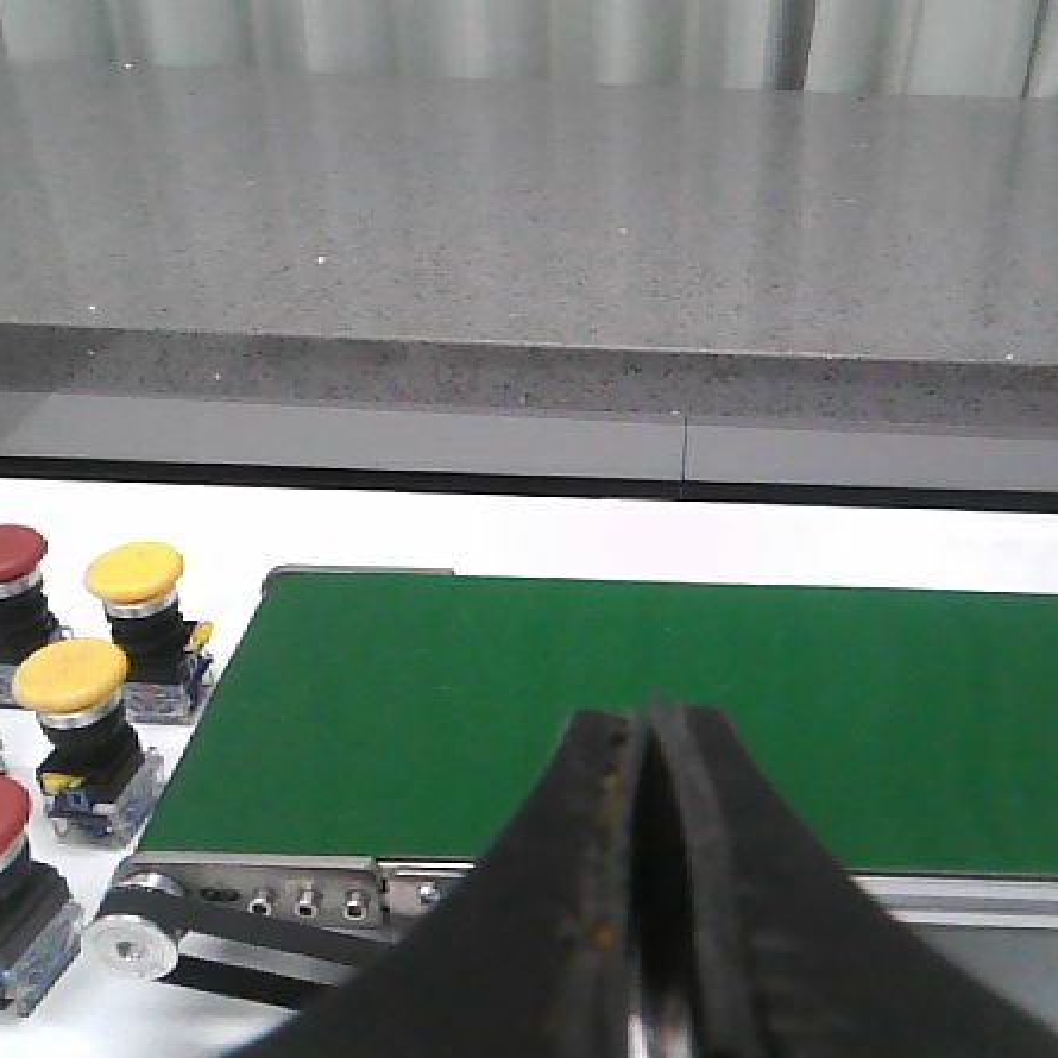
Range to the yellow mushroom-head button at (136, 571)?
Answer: 47.7 cm
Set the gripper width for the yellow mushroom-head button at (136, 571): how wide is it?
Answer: 3.7 cm
